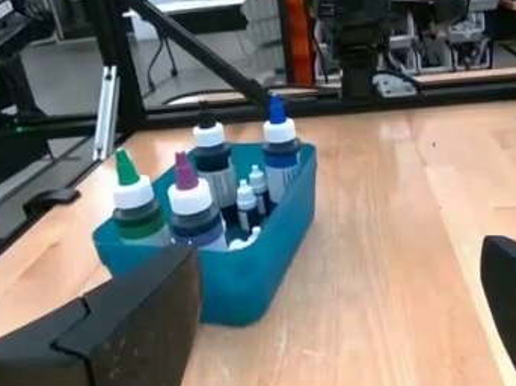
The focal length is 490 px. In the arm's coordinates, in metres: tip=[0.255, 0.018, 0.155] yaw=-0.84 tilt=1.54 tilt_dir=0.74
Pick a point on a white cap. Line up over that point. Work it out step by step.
White cap: at (192, 201)
Spot straight below the gripper: below the image
Error right in the image ≈ -0.091 m
Error up in the image ≈ 0.201 m
Image right, in the arm's axes = (cos(yaw), sin(yaw)) = (cos(-0.84), sin(-0.84)) = (0.667, -0.745)
Image up, in the arm's axes = (-sin(yaw), cos(yaw)) = (0.745, 0.667)
Move = error right × image right + error up × image up = -0.091 × (0.667, -0.745) + 0.201 × (0.745, 0.667) = (0.089, 0.202) m
New position = tip + move = (0.255, 0.018) + (0.089, 0.202) = (0.344, 0.220) m
Distance to move = √(0.089² + 0.202²) = 0.221 m
Lined up already (within 0.02 m)? 0.221 ≥ 0.02, so no
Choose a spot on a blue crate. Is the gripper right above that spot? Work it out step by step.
Blue crate: at (242, 273)
Spot straight below the gripper: below the image
Error right in the image ≈ -0.061 m
Error up in the image ≈ 0.176 m
Image right, in the arm's axes = (cos(yaw), sin(yaw)) = (cos(-0.84), sin(-0.84)) = (0.667, -0.745)
Image up, in the arm's axes = (-sin(yaw), cos(yaw)) = (0.745, 0.667)
Move = error right × image right + error up × image up = -0.061 × (0.667, -0.745) + 0.176 × (0.745, 0.667) = (0.090, 0.163) m
New position = tip + move = (0.255, 0.018) + (0.090, 0.163) = (0.345, 0.181) m
Distance to move = √(0.090² + 0.163²) = 0.186 m
Lined up (within 0.02 m)? 0.186 ≥ 0.02, so no
